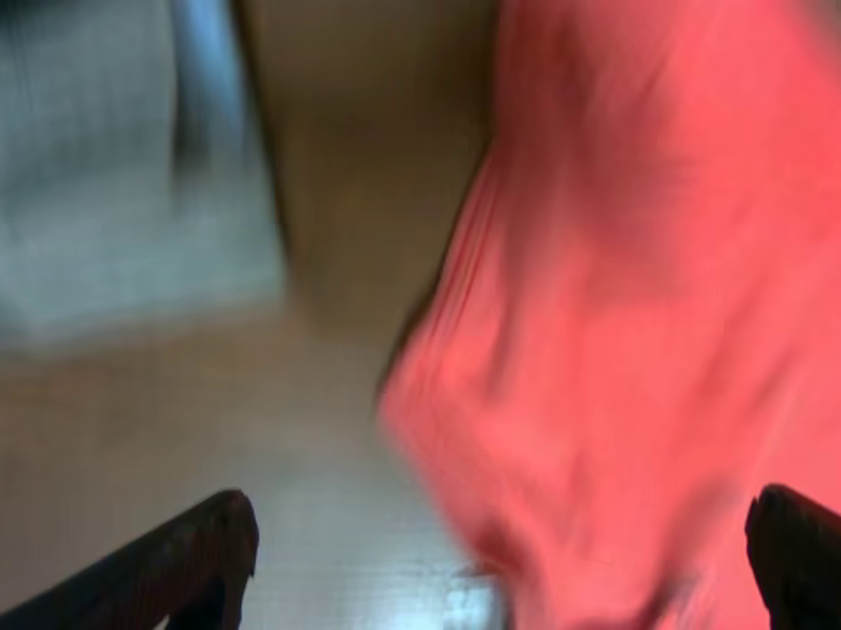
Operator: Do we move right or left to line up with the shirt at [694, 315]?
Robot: Right.
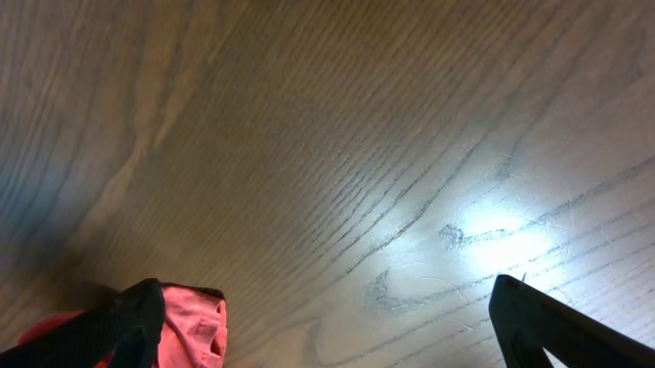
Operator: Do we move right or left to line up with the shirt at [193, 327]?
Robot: Left.
